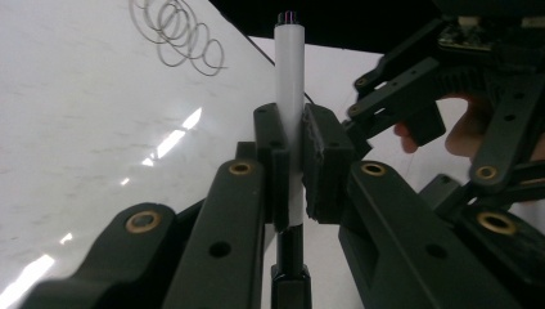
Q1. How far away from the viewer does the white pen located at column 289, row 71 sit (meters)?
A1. 0.104

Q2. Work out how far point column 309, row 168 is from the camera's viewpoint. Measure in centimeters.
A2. 9.3

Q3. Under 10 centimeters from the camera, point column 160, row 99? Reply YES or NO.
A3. NO.

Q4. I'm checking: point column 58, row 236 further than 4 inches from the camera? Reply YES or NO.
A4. YES.

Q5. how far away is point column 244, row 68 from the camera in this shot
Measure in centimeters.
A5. 26.2

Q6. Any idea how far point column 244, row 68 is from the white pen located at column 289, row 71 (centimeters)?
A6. 16.8

